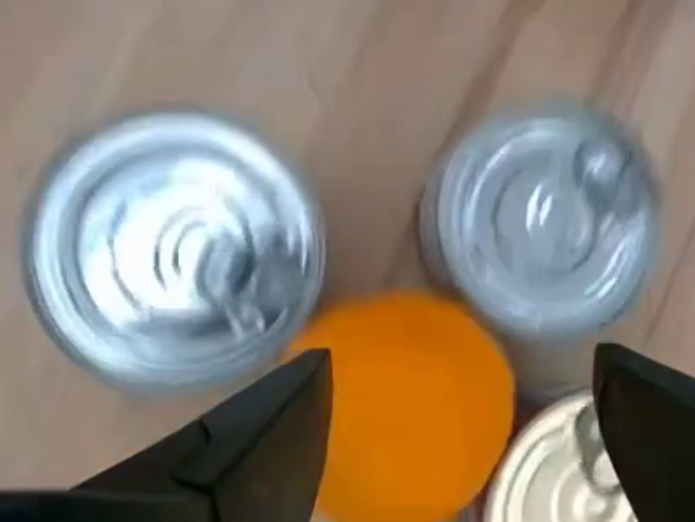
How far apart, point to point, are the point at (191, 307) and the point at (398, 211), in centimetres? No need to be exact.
9 cm.
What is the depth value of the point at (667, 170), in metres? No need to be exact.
0.23 m.
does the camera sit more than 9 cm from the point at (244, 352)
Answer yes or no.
Yes.
